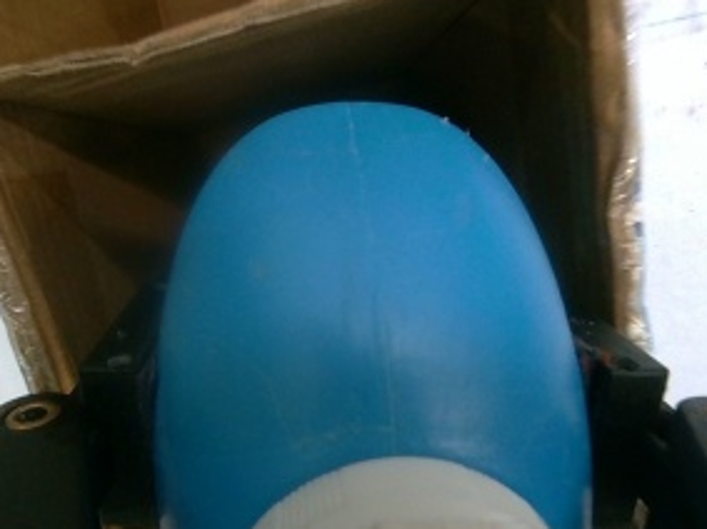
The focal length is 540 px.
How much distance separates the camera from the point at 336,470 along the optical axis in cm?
6.3

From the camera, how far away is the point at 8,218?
0.277ft

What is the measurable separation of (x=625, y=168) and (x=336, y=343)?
0.187 feet

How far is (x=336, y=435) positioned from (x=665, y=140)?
0.26 m

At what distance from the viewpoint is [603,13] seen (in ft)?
0.27

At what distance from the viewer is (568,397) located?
74 mm

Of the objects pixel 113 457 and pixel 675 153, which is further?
pixel 675 153

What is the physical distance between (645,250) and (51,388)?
0.28m

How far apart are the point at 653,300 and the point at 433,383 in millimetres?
253

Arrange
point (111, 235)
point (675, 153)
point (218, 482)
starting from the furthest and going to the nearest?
point (675, 153) → point (111, 235) → point (218, 482)

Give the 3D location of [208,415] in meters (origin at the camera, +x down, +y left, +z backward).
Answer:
(0.019, 0.018, -0.067)

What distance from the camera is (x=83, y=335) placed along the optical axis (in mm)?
83

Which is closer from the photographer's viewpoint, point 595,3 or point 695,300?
point 595,3

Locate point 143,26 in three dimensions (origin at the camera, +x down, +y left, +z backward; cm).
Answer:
(-9.2, 8.1, -20.1)

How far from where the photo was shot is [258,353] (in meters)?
0.07

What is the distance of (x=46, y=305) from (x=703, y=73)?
0.29m

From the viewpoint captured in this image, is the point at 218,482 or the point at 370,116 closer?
the point at 218,482

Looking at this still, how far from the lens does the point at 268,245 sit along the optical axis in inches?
2.86

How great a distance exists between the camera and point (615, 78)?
0.08 m

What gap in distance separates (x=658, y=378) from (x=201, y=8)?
225 mm

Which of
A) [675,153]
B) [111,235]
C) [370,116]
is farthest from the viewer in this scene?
[675,153]

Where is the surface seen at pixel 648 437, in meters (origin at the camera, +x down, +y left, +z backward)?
(0.024, -0.040, -0.079)

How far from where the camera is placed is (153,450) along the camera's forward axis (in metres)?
0.07
